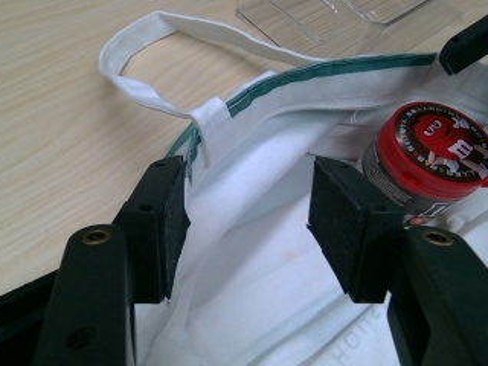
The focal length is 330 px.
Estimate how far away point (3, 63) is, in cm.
28.0
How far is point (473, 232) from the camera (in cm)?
22.4
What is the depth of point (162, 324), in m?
0.18
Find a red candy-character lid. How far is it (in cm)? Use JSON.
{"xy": [430, 150], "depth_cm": 19.0}
